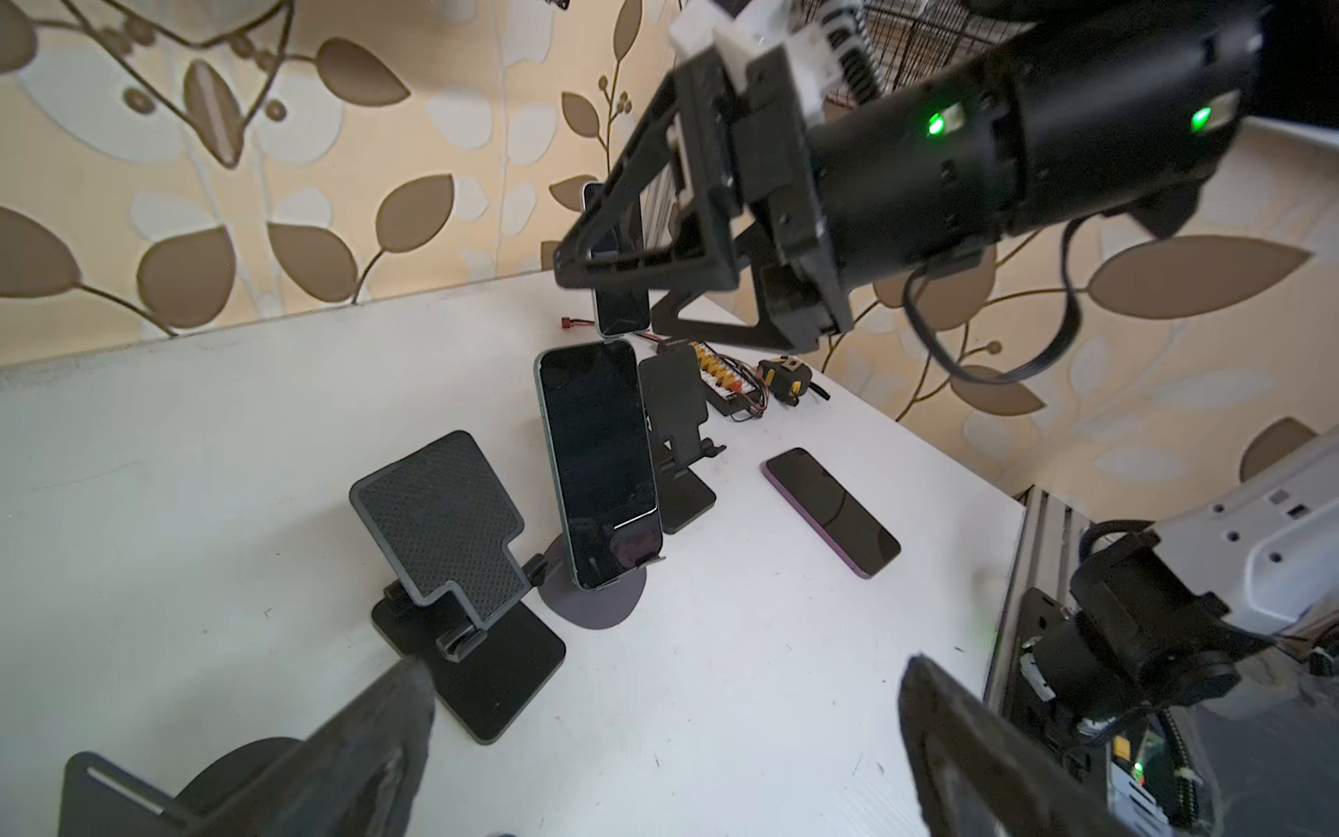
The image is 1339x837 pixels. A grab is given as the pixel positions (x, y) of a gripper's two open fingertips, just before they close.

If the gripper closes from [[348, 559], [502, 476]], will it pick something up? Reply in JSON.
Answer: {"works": true}

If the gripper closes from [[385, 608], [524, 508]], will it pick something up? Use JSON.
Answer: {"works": true}

